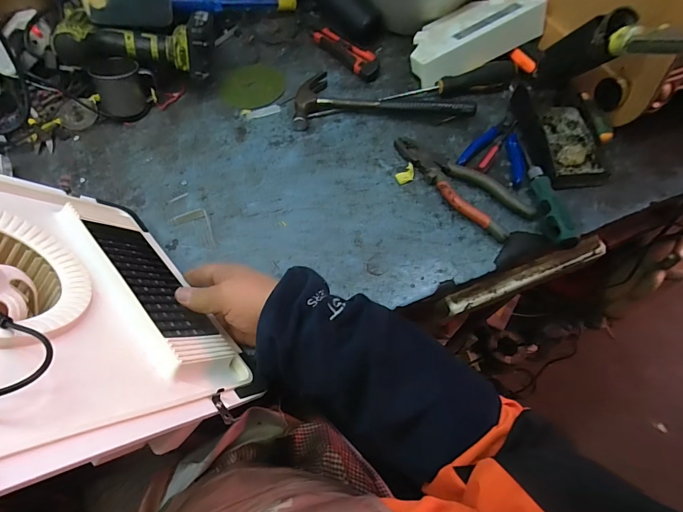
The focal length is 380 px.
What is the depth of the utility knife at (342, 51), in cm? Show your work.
Edge pixels: (313, 30), (376, 77)
True span parallel to the image plane ≈ 12.6 cm
Span in pixels = √((376 - 313)² + (77 - 30)²) = 79 px
Distance = focal length · true span / span in pixels = 380 · 12.6 / 79 = 60.6 cm
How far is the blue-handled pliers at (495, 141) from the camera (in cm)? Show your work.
Edge pixels: (460, 153), (525, 180)
True span parallel to the image plane ≈ 9.4 cm
Span in pixels = √((525 - 460)² + (180 - 153)²) = 70 px
Distance = focal length · true span / span in pixels = 380 · 9.4 / 70 = 51.0 cm
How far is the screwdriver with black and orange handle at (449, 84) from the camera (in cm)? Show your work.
Edge pixels: (380, 100), (521, 49)
True span parallel to the image plane ≈ 22.2 cm
Span in pixels = √((521 - 380)² + (100 - 49)²) = 150 px
Distance = focal length · true span / span in pixels = 380 · 22.2 / 150 = 56.2 cm
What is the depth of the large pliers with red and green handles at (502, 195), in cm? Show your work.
Edge pixels: (399, 153), (508, 233)
True span parallel to the image plane ≈ 17.3 cm
Span in pixels = √((508 - 399)² + (233 - 153)²) = 135 px
Distance = focal length · true span / span in pixels = 380 · 17.3 / 135 = 48.7 cm
